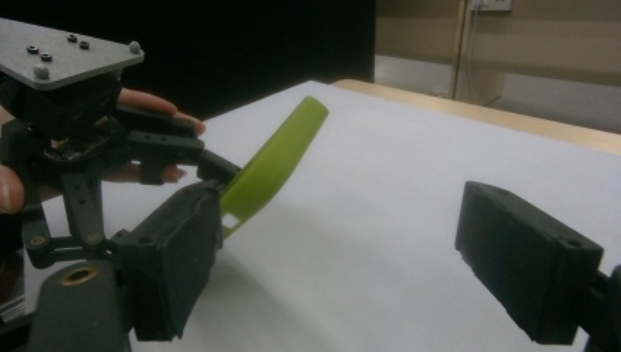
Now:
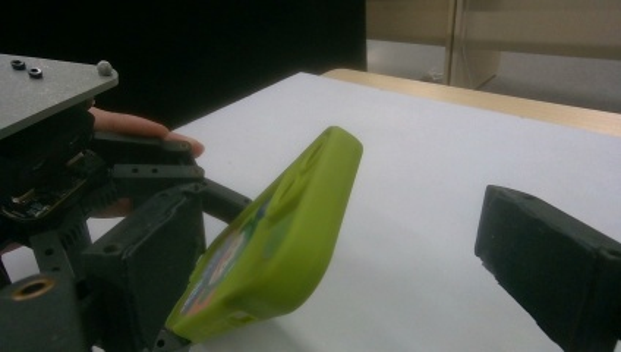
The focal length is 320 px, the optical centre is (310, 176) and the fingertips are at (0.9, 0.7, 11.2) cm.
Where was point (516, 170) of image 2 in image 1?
[507, 177]
